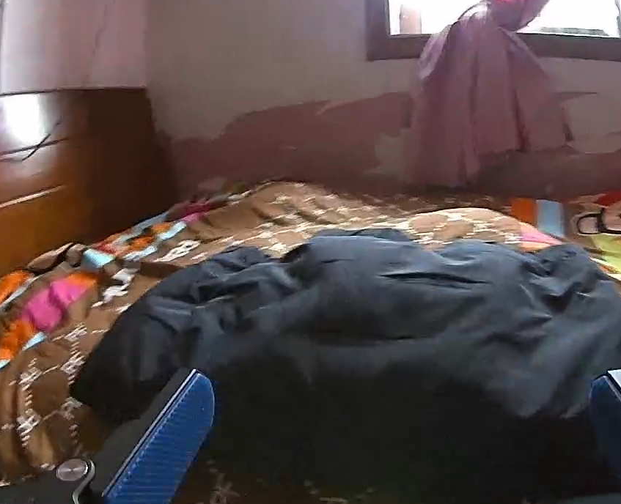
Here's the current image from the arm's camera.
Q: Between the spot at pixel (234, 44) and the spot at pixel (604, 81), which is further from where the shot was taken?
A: The spot at pixel (234, 44).
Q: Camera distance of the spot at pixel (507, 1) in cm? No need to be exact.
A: 114 centimetres.
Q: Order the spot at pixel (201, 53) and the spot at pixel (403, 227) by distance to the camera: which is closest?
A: The spot at pixel (403, 227).
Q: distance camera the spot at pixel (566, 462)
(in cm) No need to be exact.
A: 24 centimetres.
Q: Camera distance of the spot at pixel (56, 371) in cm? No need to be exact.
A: 49 centimetres.
